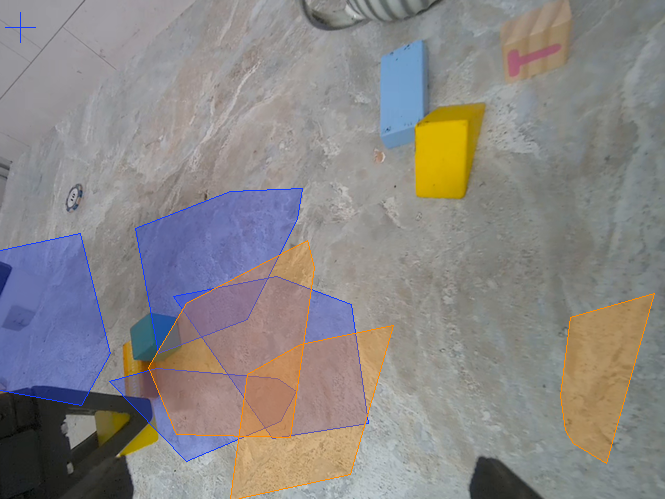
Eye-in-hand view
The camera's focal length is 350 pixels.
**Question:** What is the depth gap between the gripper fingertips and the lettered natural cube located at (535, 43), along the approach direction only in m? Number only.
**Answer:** 0.152

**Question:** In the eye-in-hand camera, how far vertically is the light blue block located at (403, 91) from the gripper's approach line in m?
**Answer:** 0.087 up

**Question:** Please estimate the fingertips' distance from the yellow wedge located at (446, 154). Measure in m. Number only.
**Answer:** 0.180

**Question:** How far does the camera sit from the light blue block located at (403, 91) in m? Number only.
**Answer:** 0.230

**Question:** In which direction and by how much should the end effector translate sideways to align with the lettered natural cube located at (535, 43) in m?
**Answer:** 0.127 right

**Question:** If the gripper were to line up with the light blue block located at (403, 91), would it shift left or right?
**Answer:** right

